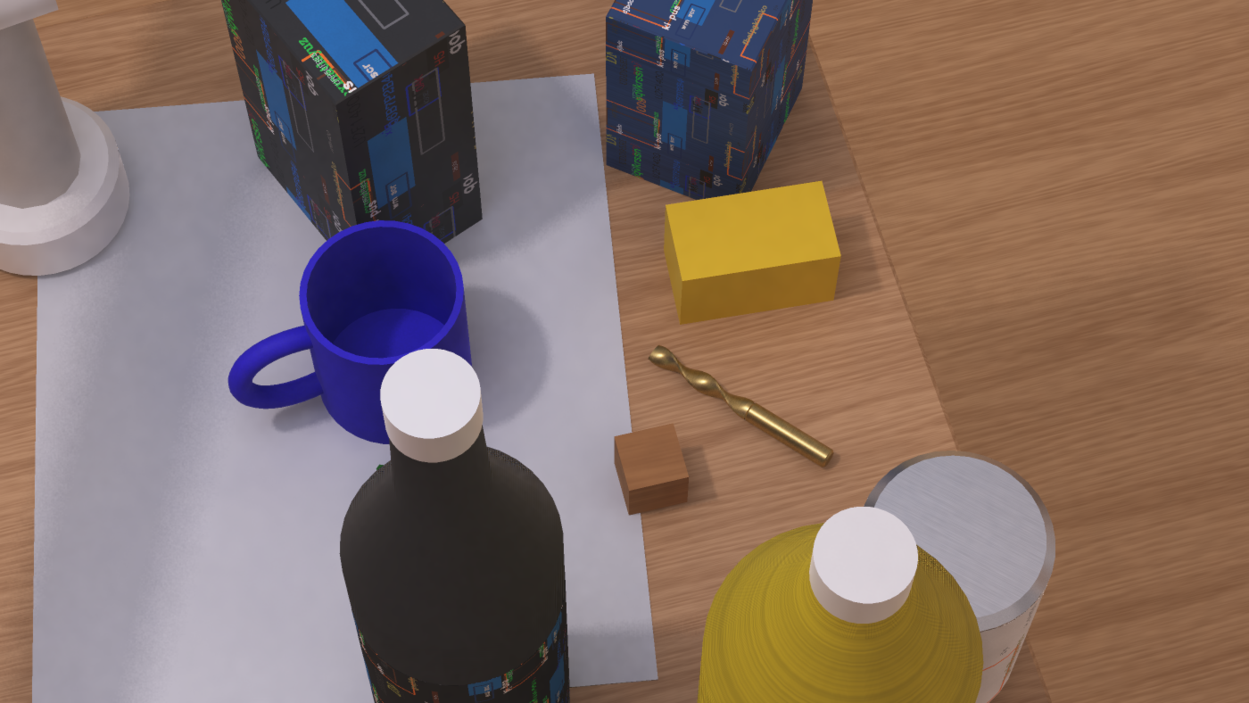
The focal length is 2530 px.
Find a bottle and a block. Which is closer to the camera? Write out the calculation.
Bottle: pixel (454, 553), depth ≈ 81.4 cm
Block: pixel (751, 252), depth ≈ 108.0 cm
Depths: 81.4 < 108.0
Answer: bottle
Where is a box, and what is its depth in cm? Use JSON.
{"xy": [361, 109], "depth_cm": 99.3}
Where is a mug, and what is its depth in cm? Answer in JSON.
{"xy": [363, 314], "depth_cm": 110.3}
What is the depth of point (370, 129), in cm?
100.9
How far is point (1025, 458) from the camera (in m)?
1.958
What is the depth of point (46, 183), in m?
1.082
